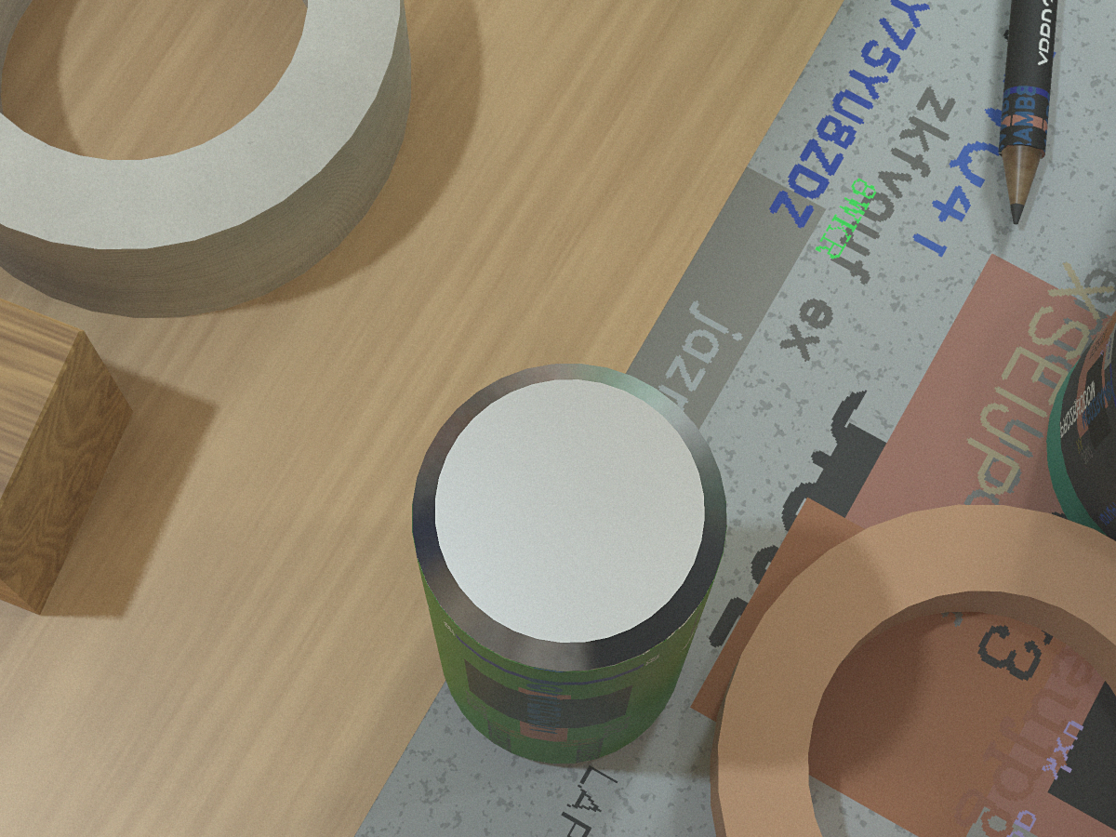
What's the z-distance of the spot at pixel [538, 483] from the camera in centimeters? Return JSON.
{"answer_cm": 40.6}
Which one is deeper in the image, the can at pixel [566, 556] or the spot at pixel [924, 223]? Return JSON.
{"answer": "spot at pixel [924, 223]"}
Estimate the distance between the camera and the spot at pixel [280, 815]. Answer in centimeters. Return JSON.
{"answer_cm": 52.4}
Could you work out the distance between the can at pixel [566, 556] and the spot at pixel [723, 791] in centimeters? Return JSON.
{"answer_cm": 11.8}
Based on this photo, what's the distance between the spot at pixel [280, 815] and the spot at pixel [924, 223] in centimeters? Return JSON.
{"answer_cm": 19.8}
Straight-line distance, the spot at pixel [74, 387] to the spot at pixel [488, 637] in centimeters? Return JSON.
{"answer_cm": 13.5}
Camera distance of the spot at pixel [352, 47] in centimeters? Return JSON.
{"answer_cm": 51.9}
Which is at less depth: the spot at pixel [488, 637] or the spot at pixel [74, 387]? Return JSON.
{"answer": "spot at pixel [488, 637]"}
